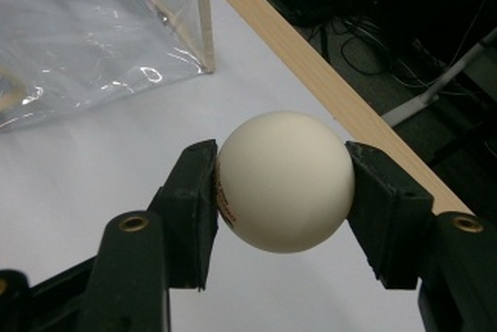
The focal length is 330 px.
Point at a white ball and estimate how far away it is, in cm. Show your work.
Position in the image: (283, 167)
Opposite edges: (217, 182), (354, 182)
Apparent size = 354 − 217 = 137 px
Actual size ≈ 3.6 cm
Distance = focal length × actual size / apparent size = 330 × 3.6 / 137 = 8.7 cm
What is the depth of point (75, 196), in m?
0.262
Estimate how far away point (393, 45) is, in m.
1.623
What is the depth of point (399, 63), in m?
1.695
